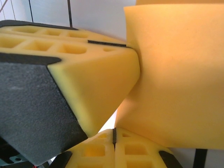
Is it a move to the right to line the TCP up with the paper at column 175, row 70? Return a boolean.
True
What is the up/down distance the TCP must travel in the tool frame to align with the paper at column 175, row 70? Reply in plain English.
The gripper's vertical error to the paper at column 175, row 70, expressed in its own frame, is 53 mm up.
